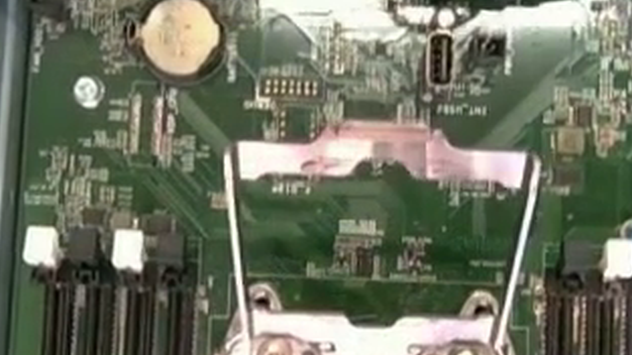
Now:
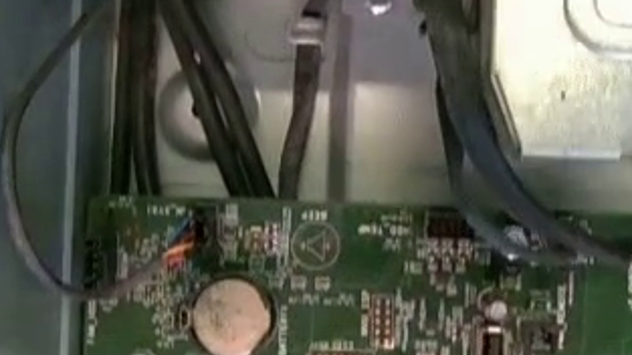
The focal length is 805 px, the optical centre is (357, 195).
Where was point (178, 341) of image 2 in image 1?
[126, 68]
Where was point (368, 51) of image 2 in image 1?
out of view
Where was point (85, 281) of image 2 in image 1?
out of view
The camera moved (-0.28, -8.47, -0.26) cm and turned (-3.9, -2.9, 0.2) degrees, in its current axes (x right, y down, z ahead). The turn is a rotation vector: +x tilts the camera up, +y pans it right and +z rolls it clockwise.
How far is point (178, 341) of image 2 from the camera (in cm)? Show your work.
In image 1: (126, 68)
Lens distortion: small
With the camera's turn undone = (126, 68) rotated by (3.9, 2.9, -0.2) degrees = (166, 14)
Disparity in y = 14 - 341 = -327 px
Pixels from centre = 14 - 195 = -181 px
Depth = (focal length · move down - pixels from centre · move ahead) / disparity = (805 · (-8.47) - (-181) · (-0.26)) / (-327) = (-6818.35 - 47.06) / (-327) = -6865.41 / (-327) = 21.0 cm
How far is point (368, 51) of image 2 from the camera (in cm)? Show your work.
In image 1: out of view, so can't triangulate
Depth by eye ≈ 22.0 cm
